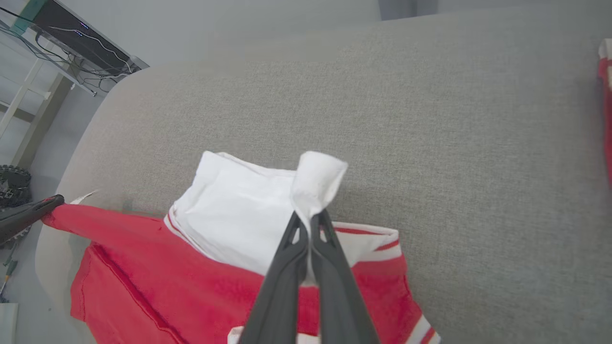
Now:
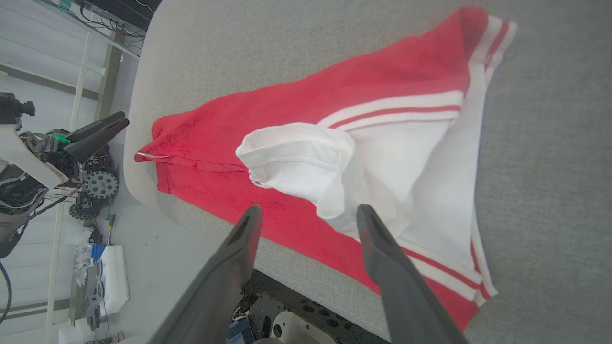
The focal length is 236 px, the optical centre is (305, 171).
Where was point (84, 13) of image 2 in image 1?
[40, 41]
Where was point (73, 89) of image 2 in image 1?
[5, 107]
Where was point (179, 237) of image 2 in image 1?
hidden
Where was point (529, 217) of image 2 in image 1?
out of view
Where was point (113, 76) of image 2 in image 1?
[56, 102]
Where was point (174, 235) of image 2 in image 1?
hidden
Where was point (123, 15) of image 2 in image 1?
[85, 51]
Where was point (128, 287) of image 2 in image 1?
out of view
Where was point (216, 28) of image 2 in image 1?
[175, 162]
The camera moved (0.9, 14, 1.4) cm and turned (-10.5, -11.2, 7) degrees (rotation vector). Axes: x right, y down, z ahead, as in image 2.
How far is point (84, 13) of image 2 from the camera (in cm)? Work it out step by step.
Same point in image 1: (40, 41)
Lens distortion: too large to triangulate
Depth by eye ≈ 125.6 cm
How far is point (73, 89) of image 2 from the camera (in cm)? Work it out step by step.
Same point in image 1: (5, 107)
Lens distortion: too large to triangulate
Depth by eye ≈ 171.7 cm
